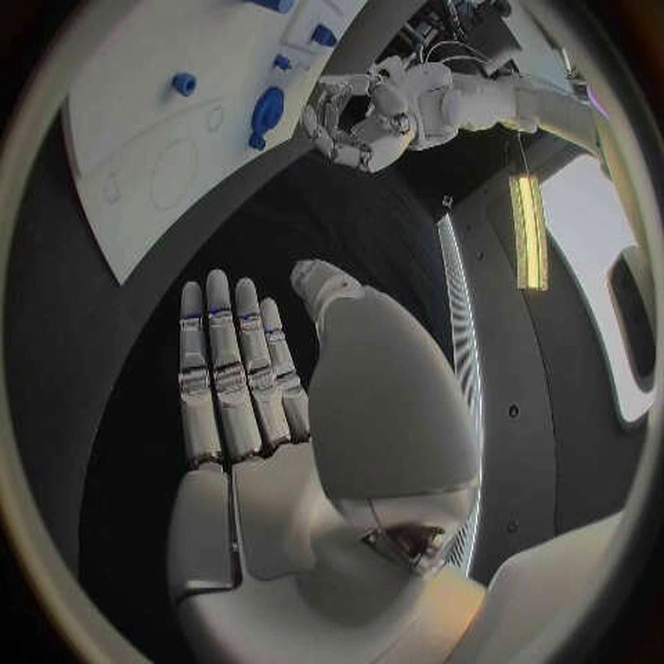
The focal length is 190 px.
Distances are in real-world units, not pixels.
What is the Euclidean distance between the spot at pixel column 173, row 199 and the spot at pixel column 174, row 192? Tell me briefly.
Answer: About 0.3 inches.
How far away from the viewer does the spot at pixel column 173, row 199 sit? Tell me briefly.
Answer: It's about 5.6 inches away.
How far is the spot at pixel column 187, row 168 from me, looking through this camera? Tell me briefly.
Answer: Around 5.3 inches.
